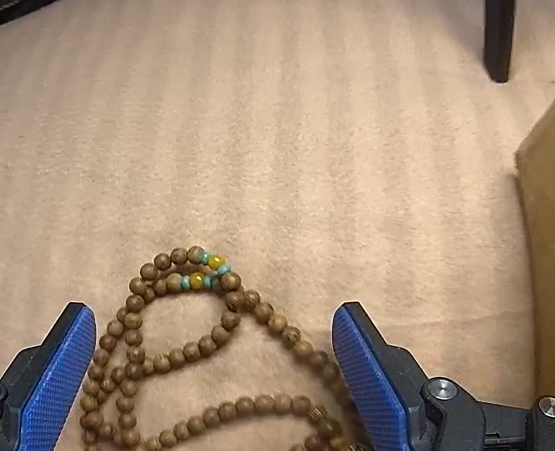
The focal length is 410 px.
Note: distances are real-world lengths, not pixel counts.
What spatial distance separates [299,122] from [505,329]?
114 mm

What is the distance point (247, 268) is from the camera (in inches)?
5.80

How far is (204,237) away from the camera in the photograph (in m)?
0.154

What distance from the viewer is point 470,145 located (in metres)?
0.150

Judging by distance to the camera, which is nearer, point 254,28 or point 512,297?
point 512,297

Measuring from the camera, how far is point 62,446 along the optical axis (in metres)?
0.132

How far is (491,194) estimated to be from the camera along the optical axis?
0.143 meters

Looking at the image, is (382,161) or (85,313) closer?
(85,313)

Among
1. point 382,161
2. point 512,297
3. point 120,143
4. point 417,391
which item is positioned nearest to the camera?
point 417,391

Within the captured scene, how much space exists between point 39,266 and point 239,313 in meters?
0.096

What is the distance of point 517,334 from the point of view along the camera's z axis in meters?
0.124

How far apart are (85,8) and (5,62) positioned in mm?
67

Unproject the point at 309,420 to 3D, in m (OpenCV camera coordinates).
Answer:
(0.013, 0.066, 0.126)

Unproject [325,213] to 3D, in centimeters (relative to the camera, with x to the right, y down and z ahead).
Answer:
(1.8, -0.4, 15.0)

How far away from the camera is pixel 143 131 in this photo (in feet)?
0.571

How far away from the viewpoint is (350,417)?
0.123 meters

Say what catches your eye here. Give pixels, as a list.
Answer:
- long brown wooden bead necklace [215,397]

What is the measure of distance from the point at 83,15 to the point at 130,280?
0.179 m
